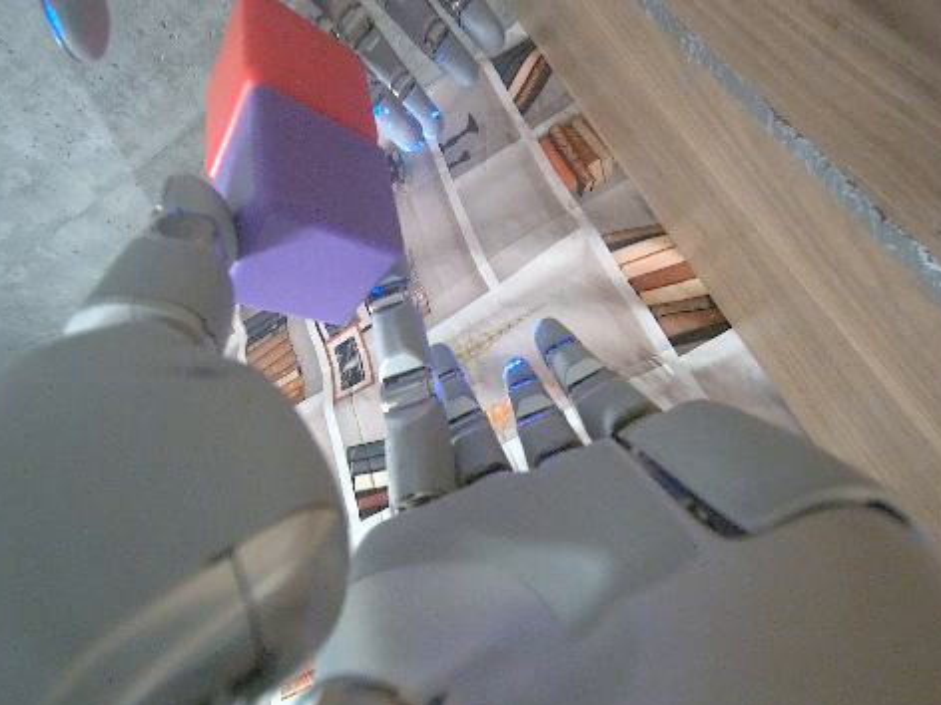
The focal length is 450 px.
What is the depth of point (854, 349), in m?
0.308
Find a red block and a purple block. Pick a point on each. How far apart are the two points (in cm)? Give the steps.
Red block: pixel (280, 52), depth ~ 13.4 cm
Purple block: pixel (302, 178), depth ~ 11.9 cm
Offset in the image plane ~ 4.3 cm
Depth offset = 13.4 - 11.9 = 1.5 cm
Distance = sqrt(offset in the image plane**2 + depth offset**2) = sqrt(4.3**2 + 1.5**2) = 4.6 cm
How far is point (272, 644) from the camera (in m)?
0.042
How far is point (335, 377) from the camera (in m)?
0.700
